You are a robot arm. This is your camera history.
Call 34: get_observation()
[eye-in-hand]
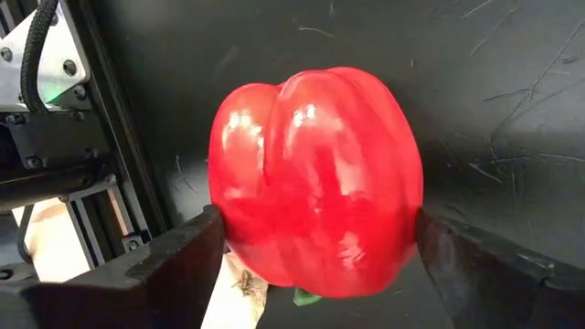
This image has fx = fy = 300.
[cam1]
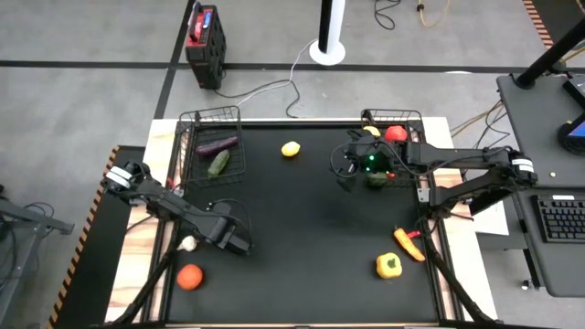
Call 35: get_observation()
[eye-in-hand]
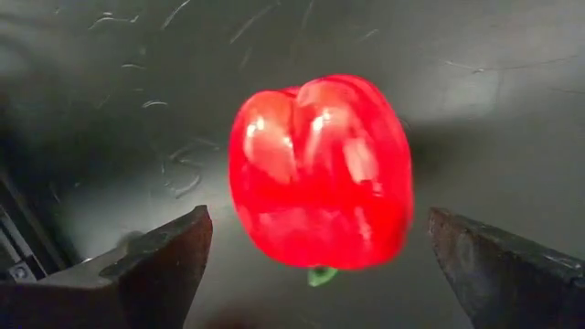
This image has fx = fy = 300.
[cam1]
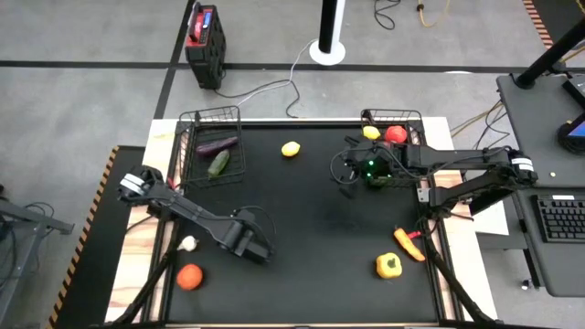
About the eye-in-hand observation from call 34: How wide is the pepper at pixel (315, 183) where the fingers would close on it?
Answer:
7.6 cm.
